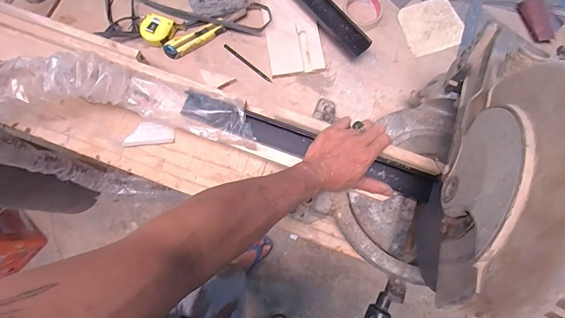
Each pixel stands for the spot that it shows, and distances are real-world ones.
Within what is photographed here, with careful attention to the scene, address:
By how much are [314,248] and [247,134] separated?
1006 mm

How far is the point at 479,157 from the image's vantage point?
319 millimetres

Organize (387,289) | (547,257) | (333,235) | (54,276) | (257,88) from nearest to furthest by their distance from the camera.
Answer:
(54,276) → (547,257) → (387,289) → (333,235) → (257,88)

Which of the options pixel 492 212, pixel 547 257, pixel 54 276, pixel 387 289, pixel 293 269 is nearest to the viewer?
pixel 54 276

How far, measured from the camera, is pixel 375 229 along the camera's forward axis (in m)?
0.515

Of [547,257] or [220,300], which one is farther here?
[220,300]

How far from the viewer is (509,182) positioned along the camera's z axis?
0.264 metres

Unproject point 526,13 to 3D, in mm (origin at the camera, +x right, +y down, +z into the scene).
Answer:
(531, -317, 664)

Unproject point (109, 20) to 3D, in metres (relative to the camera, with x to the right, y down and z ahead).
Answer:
(-0.389, -0.311, 0.686)

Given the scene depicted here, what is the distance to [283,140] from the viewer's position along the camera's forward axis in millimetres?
515

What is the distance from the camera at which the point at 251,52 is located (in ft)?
2.220

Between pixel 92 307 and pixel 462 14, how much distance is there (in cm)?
84.2

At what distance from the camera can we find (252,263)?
1276 millimetres

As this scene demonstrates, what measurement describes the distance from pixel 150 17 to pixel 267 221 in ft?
1.836

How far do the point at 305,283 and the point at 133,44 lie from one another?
1.073 m

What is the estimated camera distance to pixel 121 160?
2.029 feet

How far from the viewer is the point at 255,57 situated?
0.673 metres

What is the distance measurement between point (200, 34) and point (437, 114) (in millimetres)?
510

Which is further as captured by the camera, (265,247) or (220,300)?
(265,247)

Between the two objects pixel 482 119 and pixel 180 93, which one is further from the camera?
pixel 180 93

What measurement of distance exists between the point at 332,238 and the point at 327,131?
22.0cm

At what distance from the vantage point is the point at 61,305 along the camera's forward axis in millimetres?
177

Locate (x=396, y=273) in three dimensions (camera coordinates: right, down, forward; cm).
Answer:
(18.8, 18.8, 50.1)
